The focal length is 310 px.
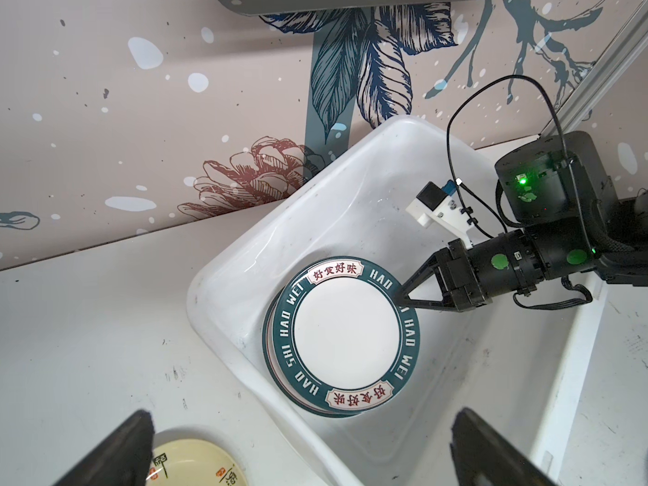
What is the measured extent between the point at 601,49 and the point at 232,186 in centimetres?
76.7

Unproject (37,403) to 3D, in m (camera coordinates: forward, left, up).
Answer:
(0.326, 0.326, -0.171)

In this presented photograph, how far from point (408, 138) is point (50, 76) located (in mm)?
451

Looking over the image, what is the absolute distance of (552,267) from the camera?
318 mm

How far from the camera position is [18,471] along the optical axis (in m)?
0.293

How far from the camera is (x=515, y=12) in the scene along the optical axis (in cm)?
51.2

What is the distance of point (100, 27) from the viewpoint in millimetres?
288

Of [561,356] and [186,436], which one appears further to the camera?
[186,436]

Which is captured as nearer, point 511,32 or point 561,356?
point 561,356

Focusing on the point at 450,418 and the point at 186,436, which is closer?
the point at 186,436

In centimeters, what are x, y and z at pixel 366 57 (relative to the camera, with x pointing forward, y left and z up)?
(45.3, -5.8, 24.8)

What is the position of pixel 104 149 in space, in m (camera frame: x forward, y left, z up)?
(0.370, 0.276, 0.110)

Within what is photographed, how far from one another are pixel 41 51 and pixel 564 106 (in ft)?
3.133

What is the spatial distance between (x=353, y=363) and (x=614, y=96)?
30.47 inches

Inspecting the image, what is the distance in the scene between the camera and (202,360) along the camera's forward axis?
1.251 ft

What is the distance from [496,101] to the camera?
650 mm

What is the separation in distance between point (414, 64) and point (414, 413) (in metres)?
0.470

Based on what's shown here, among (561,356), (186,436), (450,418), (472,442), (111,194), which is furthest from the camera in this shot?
(111,194)

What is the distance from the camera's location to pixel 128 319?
393 mm

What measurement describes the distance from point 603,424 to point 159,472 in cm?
53.9

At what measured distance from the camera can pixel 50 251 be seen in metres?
0.429

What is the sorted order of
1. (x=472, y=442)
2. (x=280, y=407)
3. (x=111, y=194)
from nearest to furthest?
1. (x=472, y=442)
2. (x=280, y=407)
3. (x=111, y=194)

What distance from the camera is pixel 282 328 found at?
387 mm
